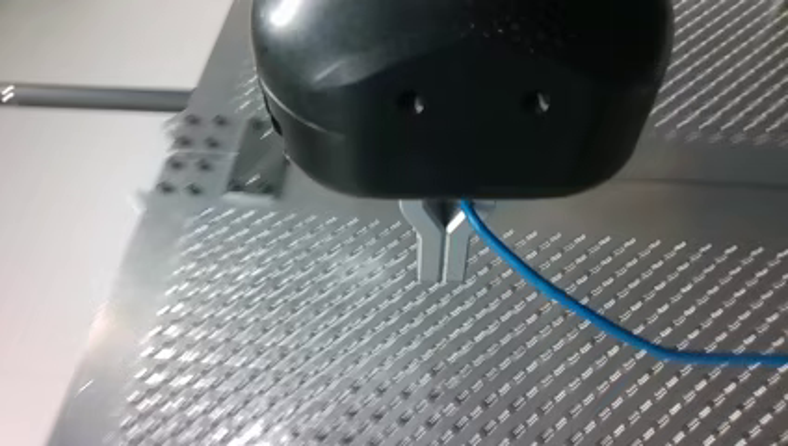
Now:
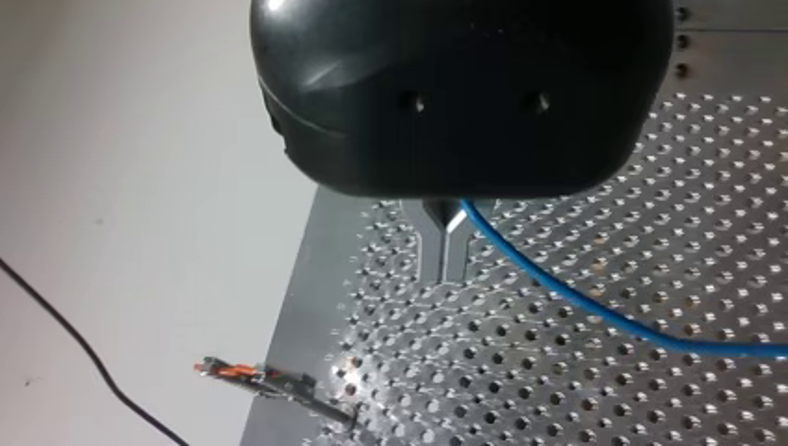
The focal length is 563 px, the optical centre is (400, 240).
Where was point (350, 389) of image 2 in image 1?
out of view
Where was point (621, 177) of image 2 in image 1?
[382, 305]
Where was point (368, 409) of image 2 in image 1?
out of view
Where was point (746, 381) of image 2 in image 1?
out of view
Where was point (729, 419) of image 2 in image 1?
out of view
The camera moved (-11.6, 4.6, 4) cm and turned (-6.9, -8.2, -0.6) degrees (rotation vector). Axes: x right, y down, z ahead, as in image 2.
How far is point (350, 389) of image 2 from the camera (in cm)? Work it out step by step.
Same point in image 1: out of view, so can't triangulate
Depth ≈ 40.7 cm
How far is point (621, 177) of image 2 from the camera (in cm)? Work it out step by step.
Same point in image 1: (382, 305)
Lens distortion: small
Corrected for the turn = (382, 305) rotated by (6.9, 8.2, 0.6) degrees = (462, 237)
Disparity in x = 462 - 621 = -159 px
Pixels from centre = 462 - 400 = 62 px
Depth = (focal length · move right - pixels from centre · move ahead) / disparity = (563 · (-11.6) - 62 · 4) / (-159) = (-6530.8 - 248) / (-159) = -6778.8 / (-159) = 42.6 cm
